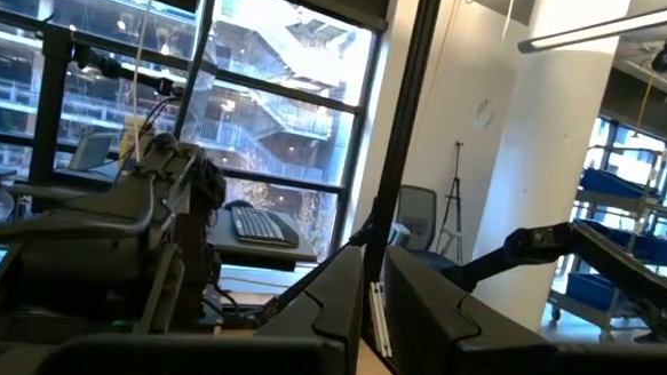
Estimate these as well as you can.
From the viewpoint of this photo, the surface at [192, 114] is 1.0 meters away.
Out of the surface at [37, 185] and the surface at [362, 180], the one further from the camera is the surface at [362, 180].
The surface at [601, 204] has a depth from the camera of 3.4 meters.
